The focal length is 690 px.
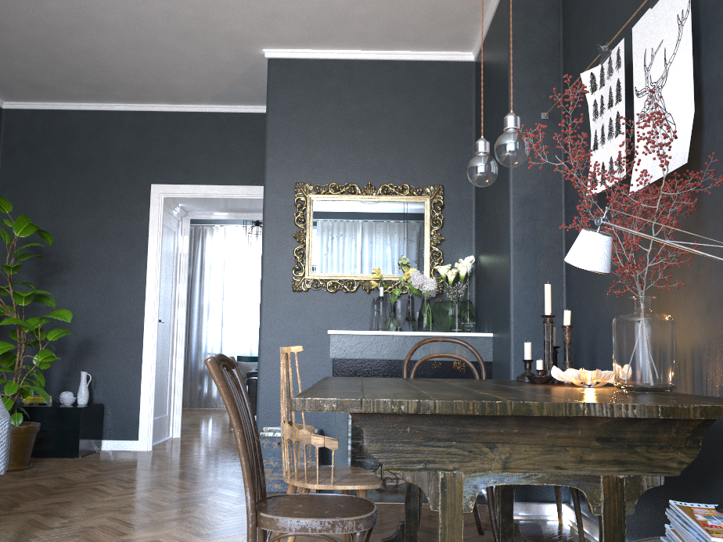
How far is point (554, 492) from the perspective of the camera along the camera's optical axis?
3597 mm

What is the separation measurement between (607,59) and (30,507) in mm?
3544

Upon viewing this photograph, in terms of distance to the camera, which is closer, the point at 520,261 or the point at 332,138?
the point at 520,261

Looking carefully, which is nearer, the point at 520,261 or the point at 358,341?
the point at 520,261

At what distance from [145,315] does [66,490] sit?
2065mm

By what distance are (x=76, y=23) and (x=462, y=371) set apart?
11.2 feet

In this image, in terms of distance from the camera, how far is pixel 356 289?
4795mm

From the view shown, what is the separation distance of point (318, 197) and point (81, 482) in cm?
241

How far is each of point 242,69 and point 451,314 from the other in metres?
2.52

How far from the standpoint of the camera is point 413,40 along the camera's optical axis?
483cm

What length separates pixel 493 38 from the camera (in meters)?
4.36

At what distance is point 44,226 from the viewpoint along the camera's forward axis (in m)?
6.03

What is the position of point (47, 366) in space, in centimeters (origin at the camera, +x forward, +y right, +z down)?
(492, -224, 68)

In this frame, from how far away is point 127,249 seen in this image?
6.01 metres

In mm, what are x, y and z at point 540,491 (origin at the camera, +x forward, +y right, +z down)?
(3597, 930, 1148)

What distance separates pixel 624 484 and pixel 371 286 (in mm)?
3196

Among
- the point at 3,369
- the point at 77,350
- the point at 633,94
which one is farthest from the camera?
the point at 77,350

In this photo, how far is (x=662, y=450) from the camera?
5.48 feet

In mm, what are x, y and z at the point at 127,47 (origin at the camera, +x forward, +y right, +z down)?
(5007, -1685, -1609)

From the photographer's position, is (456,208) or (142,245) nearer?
(456,208)

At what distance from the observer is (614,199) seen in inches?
83.2

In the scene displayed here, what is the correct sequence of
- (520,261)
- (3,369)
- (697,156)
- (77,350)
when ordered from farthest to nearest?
(77,350), (3,369), (520,261), (697,156)

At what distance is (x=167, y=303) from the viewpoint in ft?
21.5
